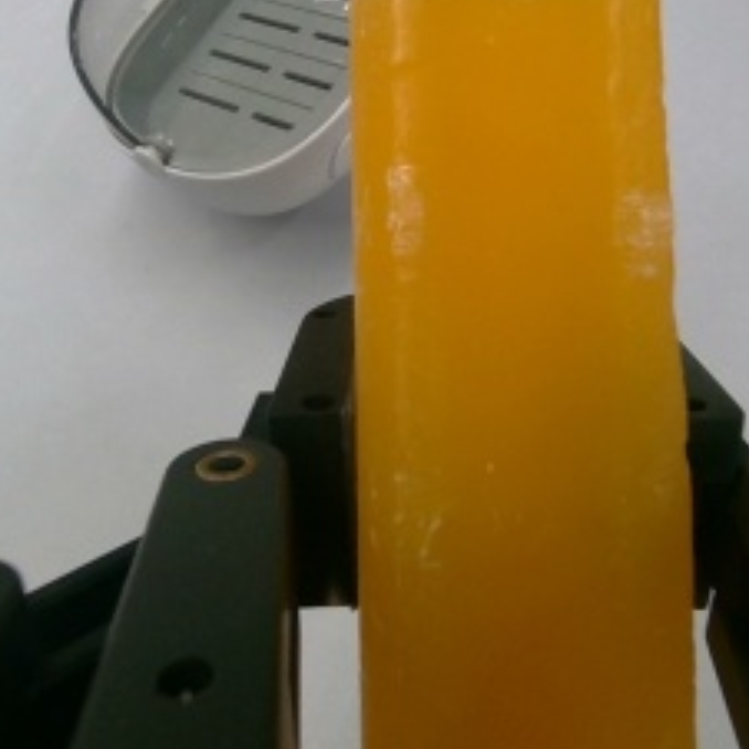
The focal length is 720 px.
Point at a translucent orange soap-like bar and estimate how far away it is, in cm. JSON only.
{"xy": [518, 376], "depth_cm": 7.4}
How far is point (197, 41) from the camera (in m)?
0.230
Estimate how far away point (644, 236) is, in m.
0.077
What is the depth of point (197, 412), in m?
0.226
